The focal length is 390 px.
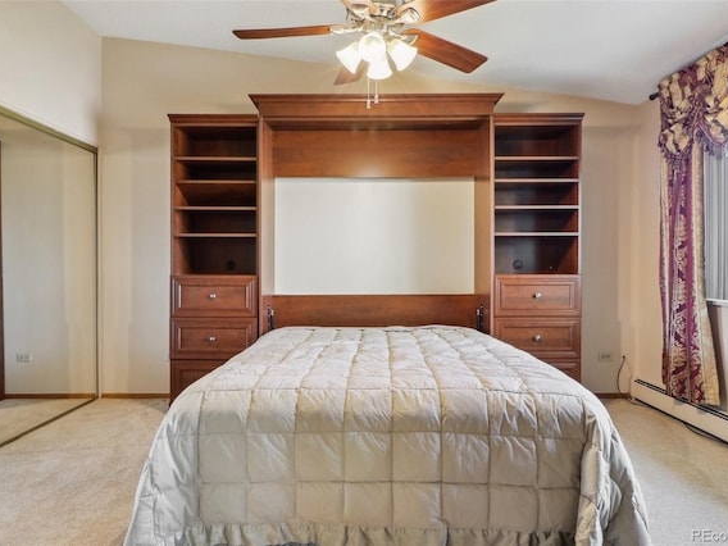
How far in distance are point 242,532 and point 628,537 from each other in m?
1.29

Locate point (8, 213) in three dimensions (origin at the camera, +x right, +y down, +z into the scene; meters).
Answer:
(-2.44, -0.41, 2.64)

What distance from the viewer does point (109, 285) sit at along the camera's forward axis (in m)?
3.37

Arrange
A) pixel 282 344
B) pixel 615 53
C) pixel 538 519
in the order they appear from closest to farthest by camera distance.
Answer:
pixel 538 519
pixel 282 344
pixel 615 53

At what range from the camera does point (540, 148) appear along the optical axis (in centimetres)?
321

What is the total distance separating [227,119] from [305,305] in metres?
1.54

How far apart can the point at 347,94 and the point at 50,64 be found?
7.19ft

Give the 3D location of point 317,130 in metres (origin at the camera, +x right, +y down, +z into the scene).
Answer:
(-0.38, -1.17, 3.14)

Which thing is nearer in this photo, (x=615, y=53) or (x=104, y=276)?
(x=615, y=53)

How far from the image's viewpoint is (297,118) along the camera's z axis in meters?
2.91

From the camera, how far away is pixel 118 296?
3.37 m

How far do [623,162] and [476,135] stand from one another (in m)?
1.33

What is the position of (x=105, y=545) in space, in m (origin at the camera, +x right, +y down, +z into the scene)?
(-1.06, 1.11, 1.57)

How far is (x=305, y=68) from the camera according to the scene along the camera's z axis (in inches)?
131

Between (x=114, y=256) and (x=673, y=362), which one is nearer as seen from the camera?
(x=673, y=362)

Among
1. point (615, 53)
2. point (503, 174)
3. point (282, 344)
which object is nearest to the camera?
point (282, 344)

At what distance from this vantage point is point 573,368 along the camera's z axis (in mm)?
2860

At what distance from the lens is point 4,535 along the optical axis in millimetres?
1637

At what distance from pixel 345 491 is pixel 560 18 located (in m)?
2.83

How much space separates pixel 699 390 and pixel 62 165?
4.91 metres

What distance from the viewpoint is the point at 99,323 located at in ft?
11.0

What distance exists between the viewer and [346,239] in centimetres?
323

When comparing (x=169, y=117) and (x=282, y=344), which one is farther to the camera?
(x=169, y=117)
